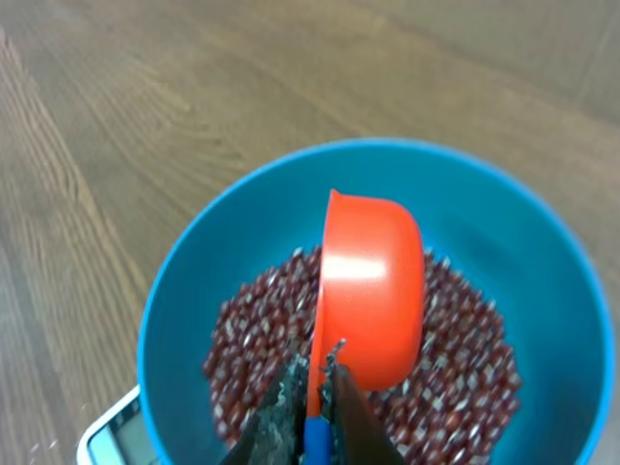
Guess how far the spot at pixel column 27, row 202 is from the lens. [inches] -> 15.0 inches.
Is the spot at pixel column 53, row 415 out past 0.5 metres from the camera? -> No.
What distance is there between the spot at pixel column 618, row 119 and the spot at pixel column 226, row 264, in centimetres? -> 33.3 centimetres.
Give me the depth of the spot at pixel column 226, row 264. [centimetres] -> 20.5 centimetres.
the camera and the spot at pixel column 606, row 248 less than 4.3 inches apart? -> No.
